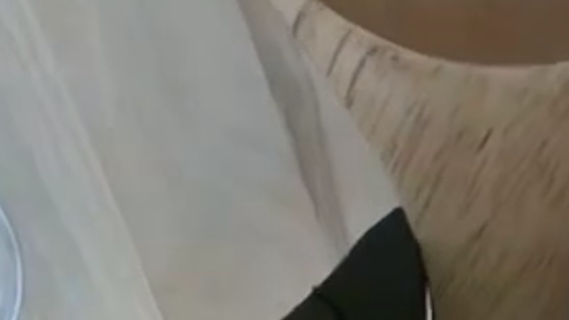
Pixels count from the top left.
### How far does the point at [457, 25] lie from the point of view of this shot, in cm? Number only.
11.9

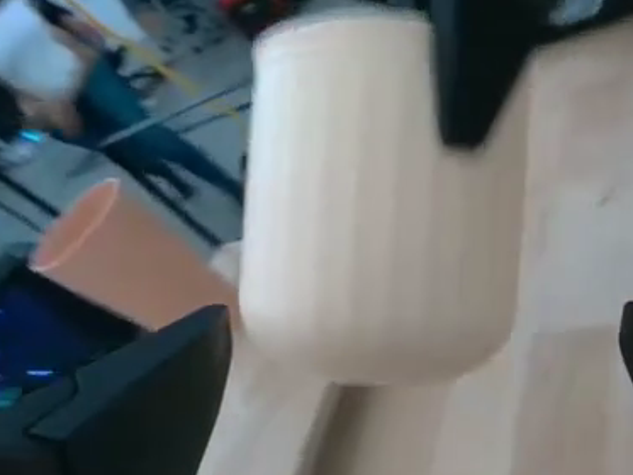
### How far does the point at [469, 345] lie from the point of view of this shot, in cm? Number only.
12.7

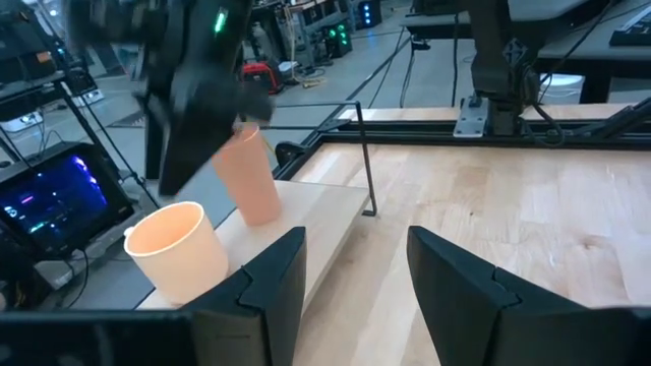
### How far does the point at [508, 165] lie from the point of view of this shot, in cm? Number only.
52.9

